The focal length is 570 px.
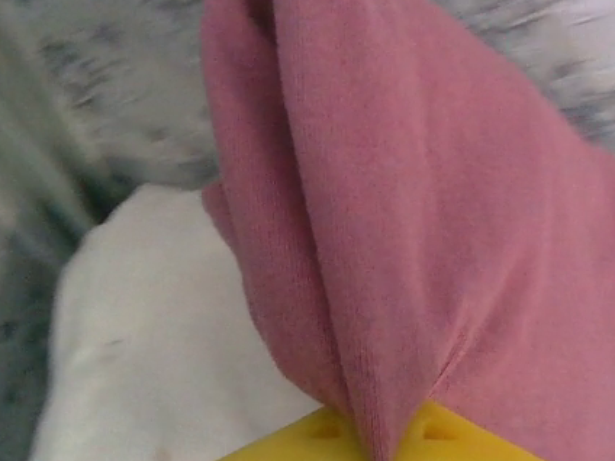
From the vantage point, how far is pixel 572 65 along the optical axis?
0.217 m

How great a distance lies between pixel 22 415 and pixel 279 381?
0.124 m

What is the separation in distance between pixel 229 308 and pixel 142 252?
0.050 m

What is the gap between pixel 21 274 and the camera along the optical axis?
0.290 meters

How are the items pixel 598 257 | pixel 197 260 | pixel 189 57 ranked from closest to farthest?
pixel 598 257 < pixel 189 57 < pixel 197 260

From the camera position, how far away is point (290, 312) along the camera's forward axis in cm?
7.8

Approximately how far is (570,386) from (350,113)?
148 mm

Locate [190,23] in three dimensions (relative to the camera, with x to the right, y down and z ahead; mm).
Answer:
(-42, -75, 212)

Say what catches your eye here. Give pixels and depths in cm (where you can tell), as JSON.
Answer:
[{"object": "maroon t-shirt", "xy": [480, 226]}, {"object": "cream-white t-shirt", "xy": [148, 341], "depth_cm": 26.2}]

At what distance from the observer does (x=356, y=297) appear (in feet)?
0.243

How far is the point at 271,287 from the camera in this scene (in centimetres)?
7.9

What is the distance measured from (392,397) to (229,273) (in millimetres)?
205

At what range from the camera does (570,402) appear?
0.180 metres

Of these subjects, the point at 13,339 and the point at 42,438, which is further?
the point at 13,339

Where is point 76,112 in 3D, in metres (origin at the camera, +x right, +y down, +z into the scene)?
(-0.102, -0.053, 0.264)

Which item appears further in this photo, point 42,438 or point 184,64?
point 42,438

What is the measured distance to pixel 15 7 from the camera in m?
0.210

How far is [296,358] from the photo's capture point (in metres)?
0.078
